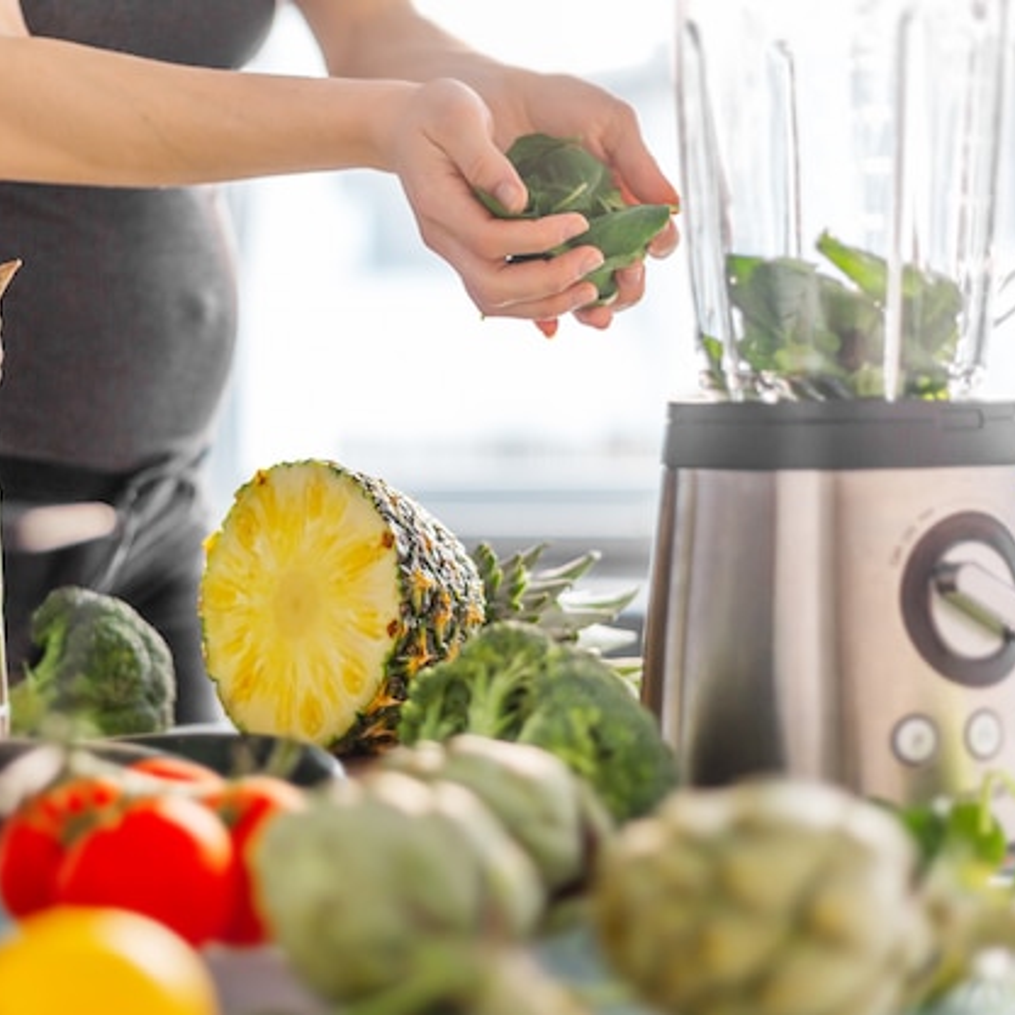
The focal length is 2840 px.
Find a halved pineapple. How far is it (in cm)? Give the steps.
Pixel: (329, 604)
Edge pixels: (283, 733), (373, 478)
Apparent span = √((373 - 283)² + (733 - 478)²) = 270 px
True span ≈ 13.7 cm
Depth = focal length · true span / apparent span = 2840 · 13.7 / 270 = 144.1 cm
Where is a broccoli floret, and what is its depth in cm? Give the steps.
Pixel: (546, 711)
Edge pixels: (434, 665), (677, 767)
Apparent span = √((677 - 434)² + (767 - 665)²) = 264 px
True span ≈ 10.7 cm
Depth = focal length · true span / apparent span = 2840 · 10.7 / 264 = 115.1 cm
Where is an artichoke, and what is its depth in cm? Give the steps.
Pixel: (393, 889)
Edge pixels: (254, 879), (541, 899)
Apparent span = √((541 - 254)² + (899 - 879)²) = 288 px
True span ≈ 9.0 cm
Depth = focal length · true span / apparent span = 2840 · 9.0 / 288 = 88.8 cm
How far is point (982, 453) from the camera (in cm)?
119.5
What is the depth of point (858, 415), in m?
1.184
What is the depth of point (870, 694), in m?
1.172
